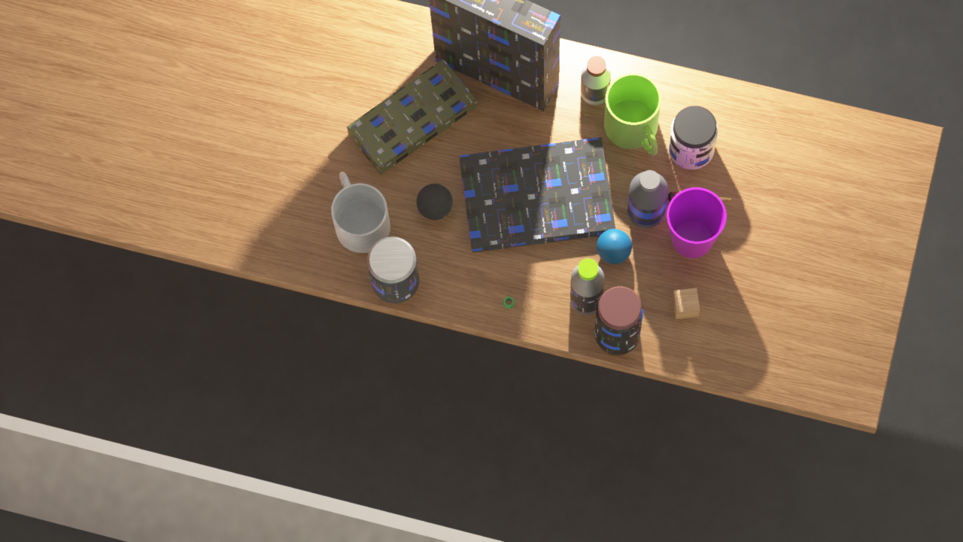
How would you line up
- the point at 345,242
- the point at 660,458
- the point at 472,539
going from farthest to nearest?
the point at 660,458 > the point at 345,242 > the point at 472,539

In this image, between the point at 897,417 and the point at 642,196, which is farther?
the point at 897,417

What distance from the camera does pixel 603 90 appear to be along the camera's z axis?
384.6 cm

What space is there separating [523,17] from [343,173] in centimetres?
38.2

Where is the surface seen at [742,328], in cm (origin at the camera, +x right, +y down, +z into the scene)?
(40.0, 8.8, 377.5)

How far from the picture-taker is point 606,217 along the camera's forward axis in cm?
381.1

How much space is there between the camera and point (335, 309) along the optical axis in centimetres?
446.6

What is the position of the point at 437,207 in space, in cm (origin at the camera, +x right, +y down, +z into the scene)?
(-6.8, -9.8, 379.4)

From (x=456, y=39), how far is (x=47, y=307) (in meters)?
1.10

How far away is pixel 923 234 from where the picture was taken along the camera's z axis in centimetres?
448.2

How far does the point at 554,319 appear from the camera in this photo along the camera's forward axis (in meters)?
3.79

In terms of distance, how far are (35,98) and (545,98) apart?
31.98 inches

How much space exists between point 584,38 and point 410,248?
1035mm

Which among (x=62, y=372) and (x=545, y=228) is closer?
(x=545, y=228)

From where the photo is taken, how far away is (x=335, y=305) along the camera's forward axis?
175.92 inches

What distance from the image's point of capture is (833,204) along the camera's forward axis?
383.3 cm

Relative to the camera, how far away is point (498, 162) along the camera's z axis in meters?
3.84
